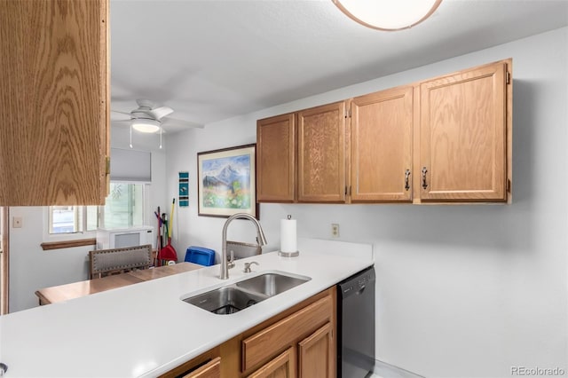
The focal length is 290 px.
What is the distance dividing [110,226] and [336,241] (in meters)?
3.04

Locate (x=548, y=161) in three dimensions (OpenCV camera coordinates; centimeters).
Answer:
(147, -15, 160)

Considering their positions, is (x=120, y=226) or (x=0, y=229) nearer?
(x=0, y=229)

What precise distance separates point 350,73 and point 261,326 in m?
1.81

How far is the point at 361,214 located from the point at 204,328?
5.14 feet

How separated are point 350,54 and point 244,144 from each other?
5.56 feet

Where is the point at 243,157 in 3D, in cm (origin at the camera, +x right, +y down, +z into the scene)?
(-45, -35, 323)

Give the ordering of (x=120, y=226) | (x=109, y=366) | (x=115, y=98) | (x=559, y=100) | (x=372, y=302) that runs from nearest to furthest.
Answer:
(x=109, y=366) < (x=559, y=100) < (x=372, y=302) < (x=115, y=98) < (x=120, y=226)

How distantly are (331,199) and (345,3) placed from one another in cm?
125

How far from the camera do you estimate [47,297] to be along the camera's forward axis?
1.98 m

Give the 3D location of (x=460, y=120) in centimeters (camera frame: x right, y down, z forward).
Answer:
(97, -38, 158)

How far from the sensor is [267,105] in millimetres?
2904

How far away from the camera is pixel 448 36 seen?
64.8 inches

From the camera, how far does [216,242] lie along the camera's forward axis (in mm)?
3588

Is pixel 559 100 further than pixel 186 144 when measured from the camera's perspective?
No

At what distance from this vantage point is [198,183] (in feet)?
12.5

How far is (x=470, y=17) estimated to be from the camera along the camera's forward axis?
146 cm

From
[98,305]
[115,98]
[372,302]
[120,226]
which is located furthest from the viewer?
[120,226]

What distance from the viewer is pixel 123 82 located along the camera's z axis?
2291 millimetres

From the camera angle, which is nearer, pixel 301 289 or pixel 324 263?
pixel 301 289

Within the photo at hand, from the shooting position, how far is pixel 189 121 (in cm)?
354

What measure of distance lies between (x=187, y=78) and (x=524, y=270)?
2.59 meters

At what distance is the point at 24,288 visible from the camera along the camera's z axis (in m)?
3.04
